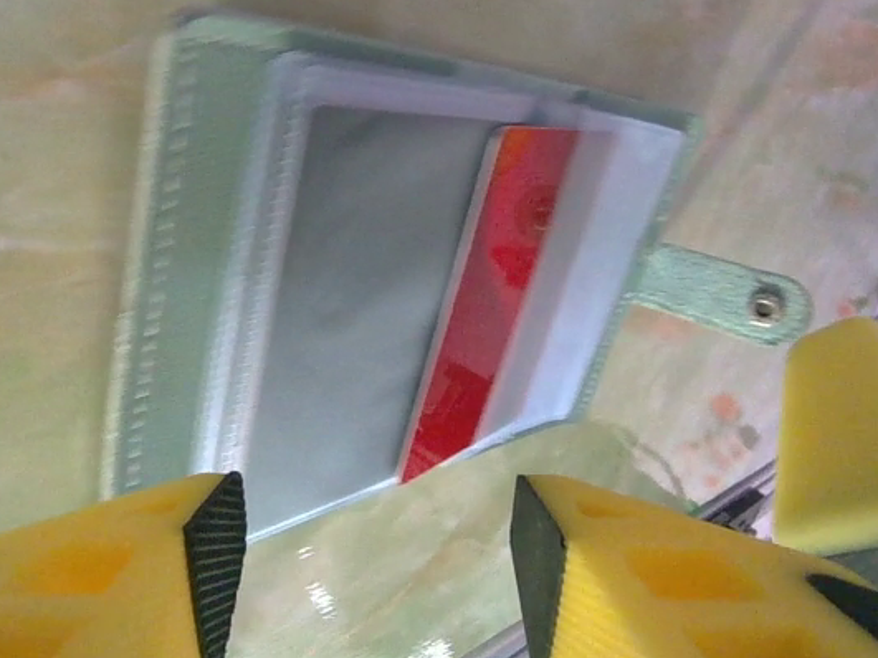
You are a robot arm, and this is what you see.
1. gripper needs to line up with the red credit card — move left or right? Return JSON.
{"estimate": "right"}
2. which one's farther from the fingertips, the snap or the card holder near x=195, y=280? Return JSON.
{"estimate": "snap"}
